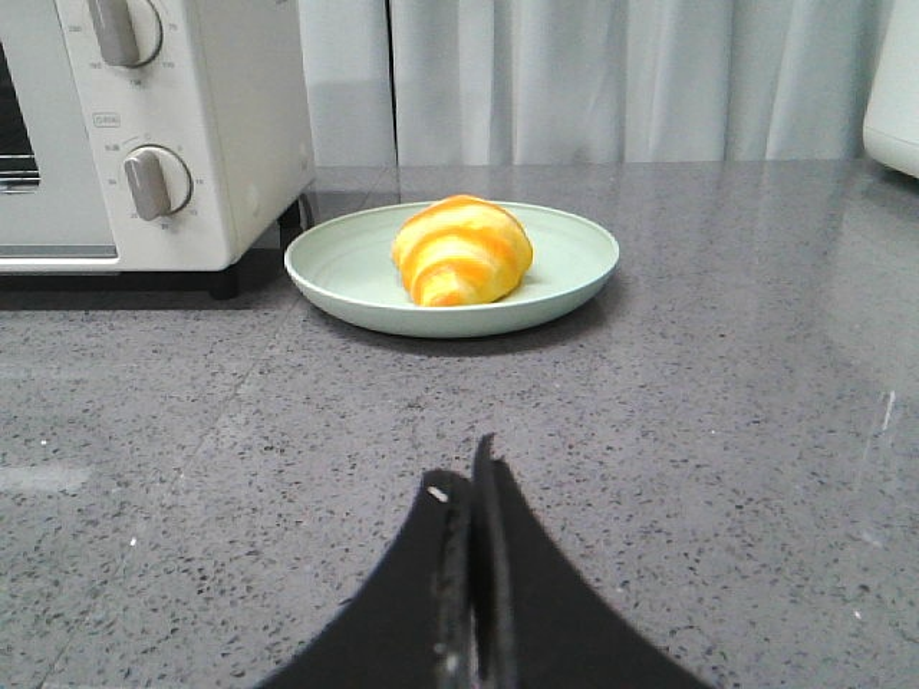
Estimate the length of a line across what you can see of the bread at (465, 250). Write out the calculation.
Actual span: about 7.6 cm
Endpoints: (403, 282), (520, 224)
Apparent span = sqrt((520 - 403)^2 + (282 - 224)^2) = 131 px
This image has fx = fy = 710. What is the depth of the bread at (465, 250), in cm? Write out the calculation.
Distance from the camera = focal length * actual span / apparent span = 710 * 7.6 / 131 = 41.2 cm
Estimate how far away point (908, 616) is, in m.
0.203
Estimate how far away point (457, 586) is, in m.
0.082
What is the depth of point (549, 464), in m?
0.271
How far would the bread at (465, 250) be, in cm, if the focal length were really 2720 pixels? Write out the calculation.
Distance from the camera = focal length * actual span / apparent span = 2720 * 7.6 / 131 = 157.8 cm
